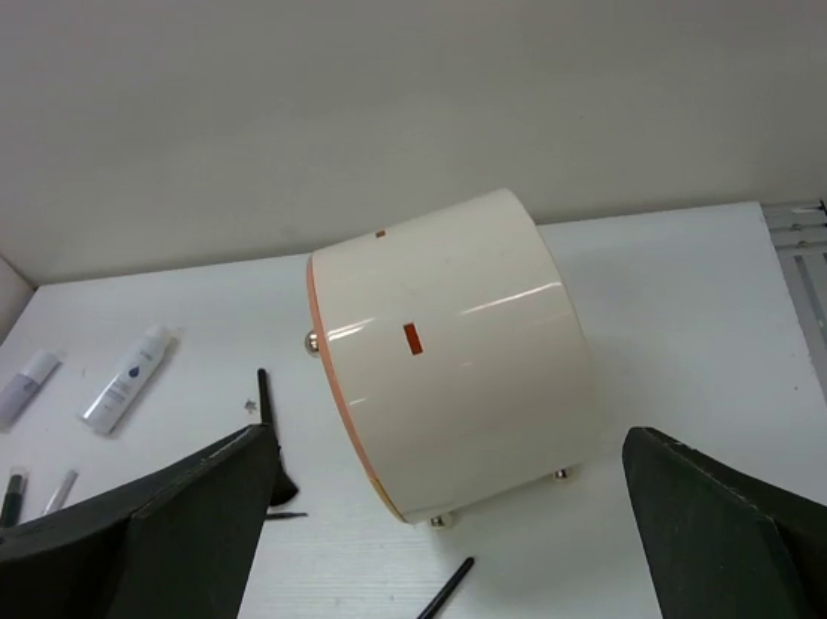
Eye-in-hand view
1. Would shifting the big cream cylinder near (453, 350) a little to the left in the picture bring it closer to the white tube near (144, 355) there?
yes
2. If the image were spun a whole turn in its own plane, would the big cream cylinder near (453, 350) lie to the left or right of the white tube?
right
